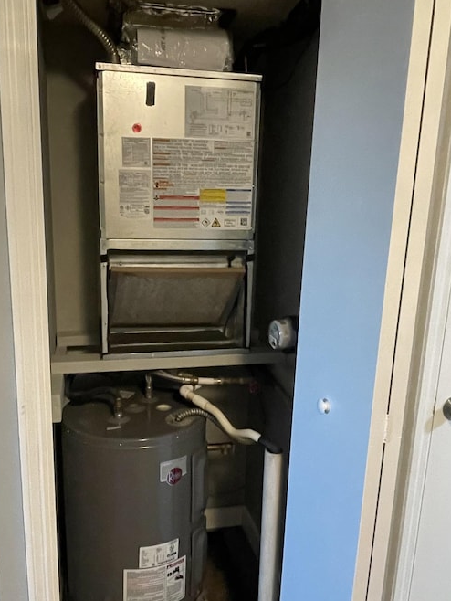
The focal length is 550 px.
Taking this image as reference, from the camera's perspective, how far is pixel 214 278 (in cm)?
171

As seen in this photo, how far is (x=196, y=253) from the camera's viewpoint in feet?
5.60

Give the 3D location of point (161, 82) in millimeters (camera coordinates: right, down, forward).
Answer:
(-182, -611, 1558)

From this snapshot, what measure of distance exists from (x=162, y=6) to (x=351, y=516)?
1458 mm

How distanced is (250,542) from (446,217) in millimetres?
1532

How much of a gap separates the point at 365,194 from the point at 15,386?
2.85 feet

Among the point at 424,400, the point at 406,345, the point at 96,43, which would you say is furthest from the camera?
the point at 96,43

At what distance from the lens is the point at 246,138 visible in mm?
1656

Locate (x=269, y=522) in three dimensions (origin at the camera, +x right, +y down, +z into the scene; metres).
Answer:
(0.14, 0.69, 1.68)

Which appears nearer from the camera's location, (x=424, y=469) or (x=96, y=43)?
(x=424, y=469)

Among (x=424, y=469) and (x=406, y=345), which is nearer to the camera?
(x=406, y=345)

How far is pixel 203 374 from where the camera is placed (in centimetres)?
217

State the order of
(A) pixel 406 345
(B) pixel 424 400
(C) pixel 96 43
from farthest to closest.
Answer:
(C) pixel 96 43, (B) pixel 424 400, (A) pixel 406 345

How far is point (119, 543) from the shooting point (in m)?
1.63

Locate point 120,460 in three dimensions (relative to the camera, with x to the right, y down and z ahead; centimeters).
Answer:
(-31, 47, 158)

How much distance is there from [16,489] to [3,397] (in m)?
0.23

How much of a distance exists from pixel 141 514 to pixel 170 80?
1.27 meters

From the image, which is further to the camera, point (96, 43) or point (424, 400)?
point (96, 43)

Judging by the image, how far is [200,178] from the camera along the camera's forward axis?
164cm

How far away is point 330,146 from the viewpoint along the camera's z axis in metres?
1.28

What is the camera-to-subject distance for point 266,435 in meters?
2.10

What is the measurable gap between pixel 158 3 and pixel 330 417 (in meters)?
1.28

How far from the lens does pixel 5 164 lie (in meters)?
1.13
